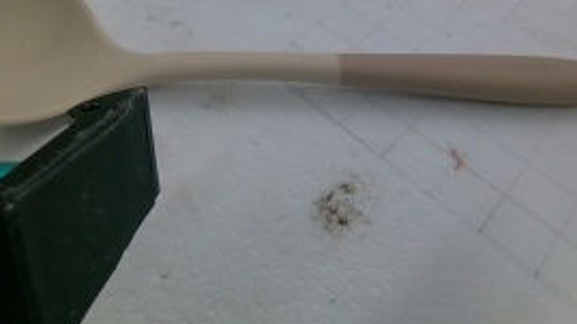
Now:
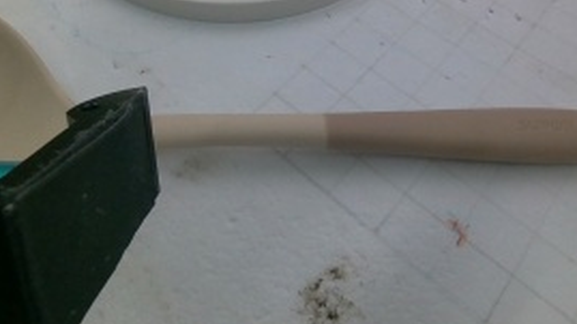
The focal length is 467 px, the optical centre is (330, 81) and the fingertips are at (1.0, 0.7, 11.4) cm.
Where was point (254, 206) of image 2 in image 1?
[273, 133]
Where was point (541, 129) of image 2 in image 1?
[532, 73]
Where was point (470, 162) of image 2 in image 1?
[468, 103]
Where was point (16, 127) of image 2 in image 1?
[66, 65]
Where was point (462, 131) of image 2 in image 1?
[461, 72]
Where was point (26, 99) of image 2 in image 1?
[75, 43]
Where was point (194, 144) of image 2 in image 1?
[219, 76]
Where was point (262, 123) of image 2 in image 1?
[282, 60]
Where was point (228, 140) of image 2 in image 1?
[251, 74]
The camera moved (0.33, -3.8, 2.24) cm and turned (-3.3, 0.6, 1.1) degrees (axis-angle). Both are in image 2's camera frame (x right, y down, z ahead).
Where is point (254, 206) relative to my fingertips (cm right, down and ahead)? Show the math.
In image 1: (273, 133)
Lens distortion: small
With the camera's turn undone = (273, 133) rotated by (3.3, -0.6, -1.1) degrees = (269, 107)
Parallax in y = 107 - 206 = -99 px
Pixels from centre = 107 - 81 = 26 px
Depth = (focal length * move down - pixels from centre * move ahead) / parallax = (467 * (-3.8) - 26 * 2.24) / (-99) = (-1774.6 - 58.24) / (-99) = -1832.84 / (-99) = 18.5 cm
Right of the camera = (x - centre x) * depth / focal length = (254 - 330) * 18.5 / 467 = -3.0 cm
Down from the camera = (y - centre y) * depth / focal length = (206 - 81) * 18.5 / 467 = 5.0 cm
Offset = (right, down, depth) - fingertips = (-3.0, 5.0, 18.5) - (1.0, 0.7, 11.4) = (-4.0, 4.3, 7.1) cm
Between the fingers? no
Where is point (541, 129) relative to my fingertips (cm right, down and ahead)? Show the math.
In image 1: (532, 73)
Lens distortion: small
With the camera's turn undone = (532, 73) rotated by (3.3, -0.6, -1.1) degrees = (526, 42)
Parallax in y = 42 - 129 = -87 px
Pixels from centre = 42 - 81 = -39 px
Depth = (focal length * move down - pixels from centre * move ahead) / parallax = (467 * (-3.8) - (-39) * 2.24) / (-87) = (-1774.6 - (-87.36)) / (-87) = -1687.24 / (-87) = 19.4 cm
Right of the camera = (x - centre x) * depth / focal length = (541 - 330) * 19.4 / 467 = 8.8 cm
Down from the camera = (y - centre y) * depth / focal length = (129 - 81) * 19.4 / 467 = 2.0 cm
Offset = (right, down, depth) - fingertips = (8.8, 2.0, 19.4) - (1.0, 0.7, 11.4) = (7.8, 1.3, 8.0) cm
Between the fingers? no
